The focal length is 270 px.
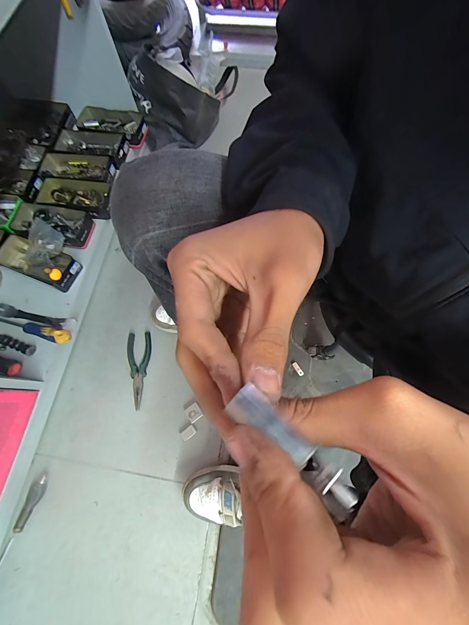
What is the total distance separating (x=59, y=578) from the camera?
0.58 meters

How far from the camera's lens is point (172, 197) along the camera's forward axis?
0.670ft

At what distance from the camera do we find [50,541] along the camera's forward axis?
59.6 centimetres

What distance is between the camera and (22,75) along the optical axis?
76.0 centimetres

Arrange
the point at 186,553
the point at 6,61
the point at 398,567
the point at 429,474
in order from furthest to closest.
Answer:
the point at 6,61, the point at 186,553, the point at 429,474, the point at 398,567

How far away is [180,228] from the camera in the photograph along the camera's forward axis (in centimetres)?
21.1

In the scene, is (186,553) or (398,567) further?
(186,553)

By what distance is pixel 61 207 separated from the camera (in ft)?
2.43

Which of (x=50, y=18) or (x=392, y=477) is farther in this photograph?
(x=50, y=18)

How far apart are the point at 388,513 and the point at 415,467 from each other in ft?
0.13

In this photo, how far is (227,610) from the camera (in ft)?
1.77

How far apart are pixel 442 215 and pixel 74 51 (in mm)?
976

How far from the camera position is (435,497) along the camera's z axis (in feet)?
0.27

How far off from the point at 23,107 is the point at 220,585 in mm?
1407

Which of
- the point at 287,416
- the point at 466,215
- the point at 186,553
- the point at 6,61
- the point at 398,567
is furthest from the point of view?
the point at 6,61

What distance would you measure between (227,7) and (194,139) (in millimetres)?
659

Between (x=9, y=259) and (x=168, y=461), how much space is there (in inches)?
27.70

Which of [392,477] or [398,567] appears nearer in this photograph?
[398,567]

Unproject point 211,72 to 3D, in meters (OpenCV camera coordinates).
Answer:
(-0.088, -0.930, 1.041)

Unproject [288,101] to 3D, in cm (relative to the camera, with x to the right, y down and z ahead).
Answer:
(4.5, -17.6, 22.4)

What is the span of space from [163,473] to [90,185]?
2.626 ft

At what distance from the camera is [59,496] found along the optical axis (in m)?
0.62

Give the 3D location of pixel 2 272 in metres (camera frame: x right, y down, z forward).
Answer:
(-0.621, -0.108, 0.719)
